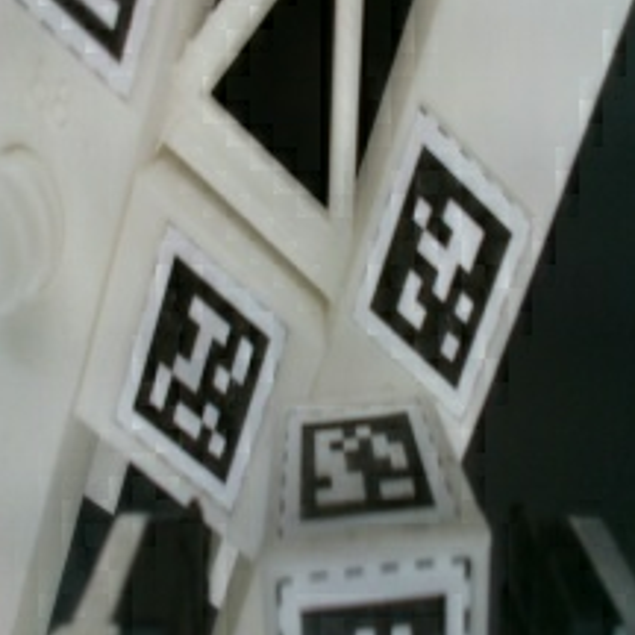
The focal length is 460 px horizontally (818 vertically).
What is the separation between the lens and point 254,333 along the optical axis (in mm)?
89

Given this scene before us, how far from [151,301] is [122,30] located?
0.03 metres

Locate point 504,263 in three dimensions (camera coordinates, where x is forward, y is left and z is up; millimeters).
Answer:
(87, -35, 6)

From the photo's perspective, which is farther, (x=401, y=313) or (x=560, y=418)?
(x=560, y=418)

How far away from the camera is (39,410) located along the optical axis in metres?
0.09

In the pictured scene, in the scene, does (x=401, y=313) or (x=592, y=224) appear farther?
(x=592, y=224)

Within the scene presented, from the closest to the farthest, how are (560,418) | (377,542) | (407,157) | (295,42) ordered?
(377,542)
(407,157)
(295,42)
(560,418)

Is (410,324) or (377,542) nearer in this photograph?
(377,542)

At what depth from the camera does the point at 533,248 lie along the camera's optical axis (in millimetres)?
87

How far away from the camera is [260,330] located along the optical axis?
0.09m

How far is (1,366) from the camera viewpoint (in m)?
0.09

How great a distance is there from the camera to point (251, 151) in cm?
9.1

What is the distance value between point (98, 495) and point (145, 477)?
0.101 feet

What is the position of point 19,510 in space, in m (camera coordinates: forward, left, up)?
(0.093, 0.059, -0.021)

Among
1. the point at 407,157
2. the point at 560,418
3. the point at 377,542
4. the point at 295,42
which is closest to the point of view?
the point at 377,542

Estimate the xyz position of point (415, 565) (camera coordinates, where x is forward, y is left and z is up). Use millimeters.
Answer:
(63, -13, -19)

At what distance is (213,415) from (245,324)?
0.041 feet

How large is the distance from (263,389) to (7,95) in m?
0.05

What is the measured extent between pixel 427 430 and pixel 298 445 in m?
0.02

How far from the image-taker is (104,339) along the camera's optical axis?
0.291 feet

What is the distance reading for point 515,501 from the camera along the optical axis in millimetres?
202

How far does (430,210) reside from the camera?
8.5 cm

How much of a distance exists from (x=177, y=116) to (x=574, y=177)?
152 millimetres
